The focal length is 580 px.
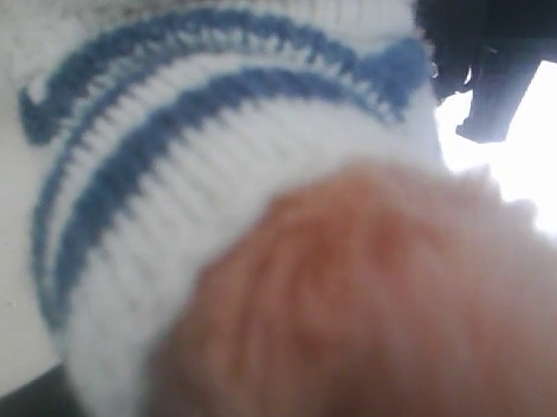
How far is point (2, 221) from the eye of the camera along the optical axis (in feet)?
0.805

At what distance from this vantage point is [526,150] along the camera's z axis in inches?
27.03

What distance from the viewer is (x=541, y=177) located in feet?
2.263

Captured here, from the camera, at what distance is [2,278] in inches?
9.39

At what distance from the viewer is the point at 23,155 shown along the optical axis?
0.852 ft

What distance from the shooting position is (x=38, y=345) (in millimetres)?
239
